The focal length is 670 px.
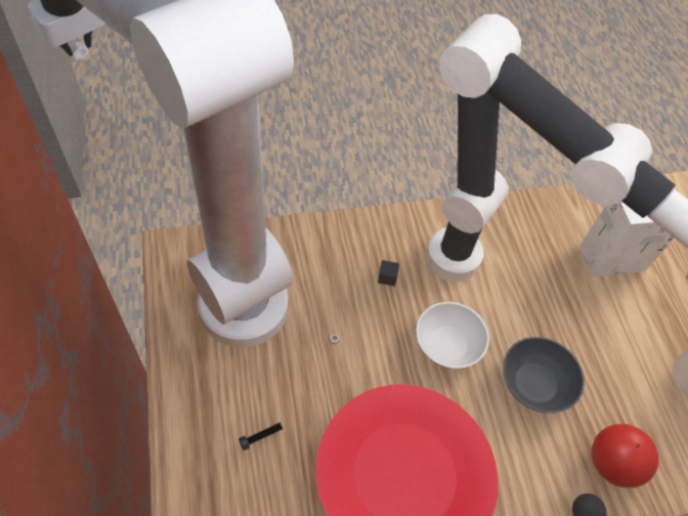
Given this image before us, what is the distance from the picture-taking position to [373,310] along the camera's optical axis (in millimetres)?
1059

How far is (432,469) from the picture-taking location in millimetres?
928

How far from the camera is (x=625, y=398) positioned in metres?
1.009

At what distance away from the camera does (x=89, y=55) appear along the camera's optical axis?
2390 millimetres

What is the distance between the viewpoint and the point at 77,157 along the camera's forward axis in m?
2.051

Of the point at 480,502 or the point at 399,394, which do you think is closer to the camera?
the point at 480,502

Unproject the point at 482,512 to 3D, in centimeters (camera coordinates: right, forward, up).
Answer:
(18.2, 88.8, -33.4)

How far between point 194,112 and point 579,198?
2.727 feet

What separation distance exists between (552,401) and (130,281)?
4.278ft

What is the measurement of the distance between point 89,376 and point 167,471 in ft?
0.740

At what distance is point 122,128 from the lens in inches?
87.23

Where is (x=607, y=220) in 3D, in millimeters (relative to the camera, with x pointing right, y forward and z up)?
(411, 1059, 58)

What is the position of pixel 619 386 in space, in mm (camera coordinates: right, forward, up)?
(414, 1019, -193)

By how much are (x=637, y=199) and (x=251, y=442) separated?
23.03 inches

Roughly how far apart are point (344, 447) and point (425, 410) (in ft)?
0.423

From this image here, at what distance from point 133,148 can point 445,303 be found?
1.476 metres

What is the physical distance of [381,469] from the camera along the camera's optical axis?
3.027ft

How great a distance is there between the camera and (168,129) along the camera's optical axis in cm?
222.7

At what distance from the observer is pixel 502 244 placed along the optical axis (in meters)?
1.146
